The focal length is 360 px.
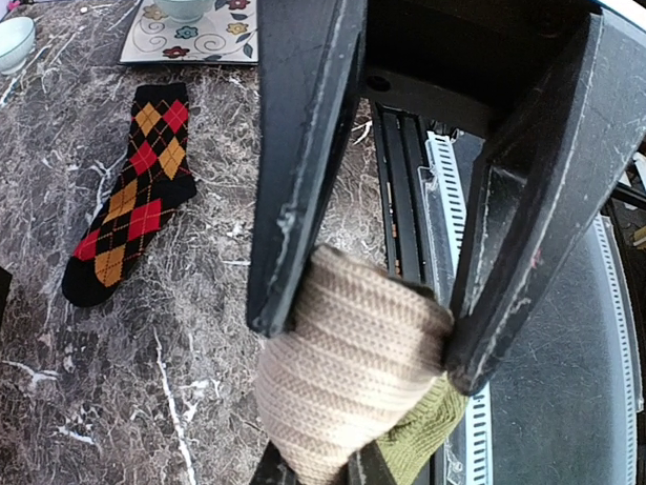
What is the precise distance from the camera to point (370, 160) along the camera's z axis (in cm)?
45.7

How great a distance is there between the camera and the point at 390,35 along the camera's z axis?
8.6 cm

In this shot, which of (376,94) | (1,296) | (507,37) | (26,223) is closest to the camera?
(507,37)

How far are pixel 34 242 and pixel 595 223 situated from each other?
87.5 centimetres

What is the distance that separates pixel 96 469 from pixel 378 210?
41.7 cm

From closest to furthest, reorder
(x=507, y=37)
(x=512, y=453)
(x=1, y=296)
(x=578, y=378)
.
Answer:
(x=507, y=37), (x=1, y=296), (x=512, y=453), (x=578, y=378)

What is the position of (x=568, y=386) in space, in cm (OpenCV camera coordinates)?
(35.0, 20.3, 40.2)

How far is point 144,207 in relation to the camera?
349 millimetres

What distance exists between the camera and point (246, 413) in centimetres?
30.5

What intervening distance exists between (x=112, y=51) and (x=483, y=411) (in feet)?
2.32

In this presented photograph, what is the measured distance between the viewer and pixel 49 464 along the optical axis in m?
0.23

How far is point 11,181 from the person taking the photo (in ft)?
1.05

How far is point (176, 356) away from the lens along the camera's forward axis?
0.31 m

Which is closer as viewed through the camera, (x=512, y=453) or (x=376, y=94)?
(x=376, y=94)

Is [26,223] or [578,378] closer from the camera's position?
[26,223]

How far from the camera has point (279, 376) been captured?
0.07 m

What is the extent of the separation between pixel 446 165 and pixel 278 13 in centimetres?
48.0

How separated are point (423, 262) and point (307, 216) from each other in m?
0.38

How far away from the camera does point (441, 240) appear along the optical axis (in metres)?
0.43

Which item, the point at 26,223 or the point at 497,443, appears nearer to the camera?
the point at 26,223

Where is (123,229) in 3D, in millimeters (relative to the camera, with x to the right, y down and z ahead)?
(-204, -13, 331)

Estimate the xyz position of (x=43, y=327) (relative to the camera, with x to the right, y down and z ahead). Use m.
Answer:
(-0.279, 0.085, 0.278)

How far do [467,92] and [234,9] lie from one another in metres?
0.58
